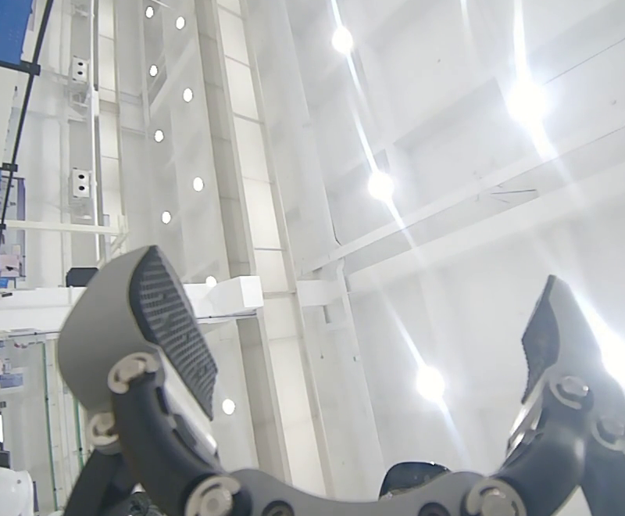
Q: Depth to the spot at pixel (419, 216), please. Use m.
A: Roughly 4.347 meters
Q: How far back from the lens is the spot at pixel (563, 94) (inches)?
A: Roughly 128.6 inches
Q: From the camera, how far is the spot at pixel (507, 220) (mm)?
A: Roughly 3702 millimeters
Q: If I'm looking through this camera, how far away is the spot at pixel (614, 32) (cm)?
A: Roughly 293.6 centimeters
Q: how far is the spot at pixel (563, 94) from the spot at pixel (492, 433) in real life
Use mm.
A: Roughly 3591 millimeters
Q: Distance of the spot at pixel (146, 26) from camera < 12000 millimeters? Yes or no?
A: Yes
